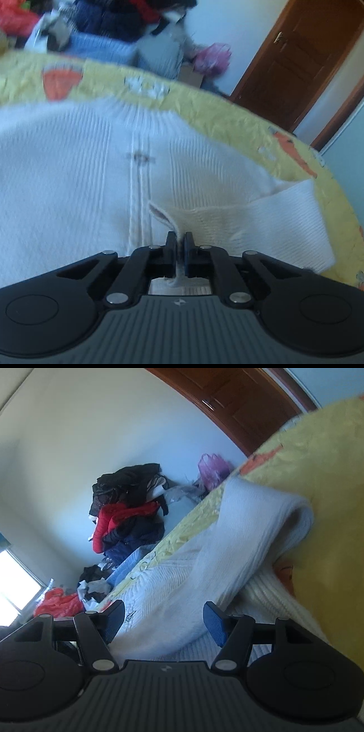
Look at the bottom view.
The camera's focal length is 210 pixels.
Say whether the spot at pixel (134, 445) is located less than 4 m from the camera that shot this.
Yes
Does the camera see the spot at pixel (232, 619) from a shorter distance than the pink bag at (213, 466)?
Yes
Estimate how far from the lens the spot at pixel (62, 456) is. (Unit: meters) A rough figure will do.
2.06
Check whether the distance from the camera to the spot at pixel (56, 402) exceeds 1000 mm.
Yes
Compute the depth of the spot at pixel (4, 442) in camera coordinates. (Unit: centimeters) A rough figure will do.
181
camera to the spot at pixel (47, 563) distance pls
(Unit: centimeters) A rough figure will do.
248
